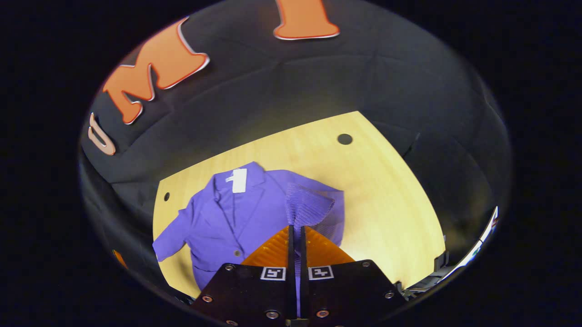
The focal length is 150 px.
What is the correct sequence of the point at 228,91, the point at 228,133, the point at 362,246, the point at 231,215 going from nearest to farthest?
the point at 362,246 → the point at 228,91 → the point at 231,215 → the point at 228,133

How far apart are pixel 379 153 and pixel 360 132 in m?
0.117

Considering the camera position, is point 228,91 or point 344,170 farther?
point 344,170

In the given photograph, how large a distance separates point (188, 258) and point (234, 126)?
1.796 ft

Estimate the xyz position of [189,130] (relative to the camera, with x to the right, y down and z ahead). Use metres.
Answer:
(-0.325, -0.135, 0.366)

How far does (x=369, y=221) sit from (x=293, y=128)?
44.2cm

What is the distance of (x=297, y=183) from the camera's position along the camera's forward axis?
387mm

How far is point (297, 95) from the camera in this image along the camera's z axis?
0.381 m

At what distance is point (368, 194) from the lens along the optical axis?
323mm

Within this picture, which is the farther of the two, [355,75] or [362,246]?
[355,75]

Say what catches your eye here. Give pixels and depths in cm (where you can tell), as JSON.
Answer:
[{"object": "bench", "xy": [386, 190], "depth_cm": 31.2}, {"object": "pinched cuff", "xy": [309, 204]}, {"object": "garment", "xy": [236, 213], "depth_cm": 37.1}]

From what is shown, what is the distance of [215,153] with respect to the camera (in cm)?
53.2

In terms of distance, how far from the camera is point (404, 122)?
1.587 ft

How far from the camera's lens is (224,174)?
466mm

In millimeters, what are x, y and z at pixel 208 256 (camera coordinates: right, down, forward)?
(-246, 299, 302)

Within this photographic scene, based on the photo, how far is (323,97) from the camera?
1.348ft

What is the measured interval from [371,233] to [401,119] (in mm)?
550

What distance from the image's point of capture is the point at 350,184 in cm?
35.4
